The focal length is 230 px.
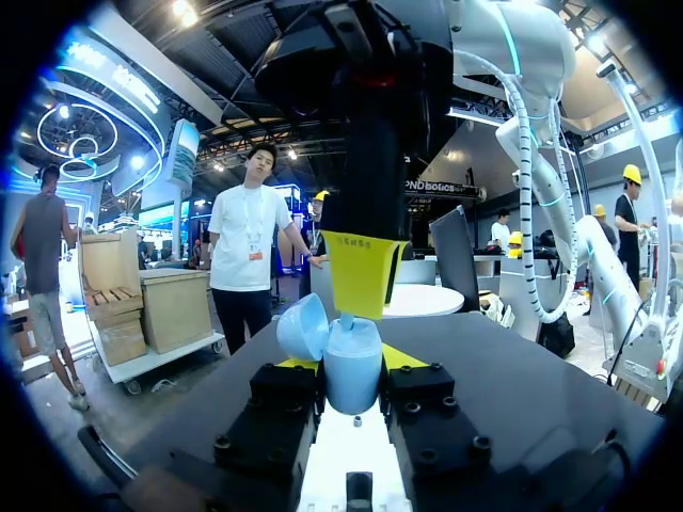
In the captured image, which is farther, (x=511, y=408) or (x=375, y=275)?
(x=511, y=408)

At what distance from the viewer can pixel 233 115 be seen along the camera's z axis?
4.566 metres

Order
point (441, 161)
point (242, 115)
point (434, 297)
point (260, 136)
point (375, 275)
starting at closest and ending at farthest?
point (375, 275)
point (434, 297)
point (242, 115)
point (260, 136)
point (441, 161)

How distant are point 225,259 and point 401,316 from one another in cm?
92.1

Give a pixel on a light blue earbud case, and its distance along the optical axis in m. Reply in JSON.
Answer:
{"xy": [352, 368], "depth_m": 0.087}

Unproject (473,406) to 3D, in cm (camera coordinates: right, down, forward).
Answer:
(16.6, 20.0, 22.6)

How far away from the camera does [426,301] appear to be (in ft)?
3.158

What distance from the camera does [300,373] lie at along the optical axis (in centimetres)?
8.3

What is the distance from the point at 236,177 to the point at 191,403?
711.1 centimetres

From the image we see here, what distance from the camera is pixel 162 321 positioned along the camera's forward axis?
1.076 meters

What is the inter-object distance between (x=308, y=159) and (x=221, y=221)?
18.455ft

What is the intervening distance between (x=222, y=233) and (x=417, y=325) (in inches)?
41.85

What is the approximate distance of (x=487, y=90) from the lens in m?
1.637

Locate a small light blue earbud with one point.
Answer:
[344, 318]

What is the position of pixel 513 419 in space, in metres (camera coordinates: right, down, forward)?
(0.206, 0.202, 0.174)

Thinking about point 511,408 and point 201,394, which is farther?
point 201,394

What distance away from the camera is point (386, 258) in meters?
0.072

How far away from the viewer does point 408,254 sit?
1.503 m

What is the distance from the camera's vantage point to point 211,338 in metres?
1.435
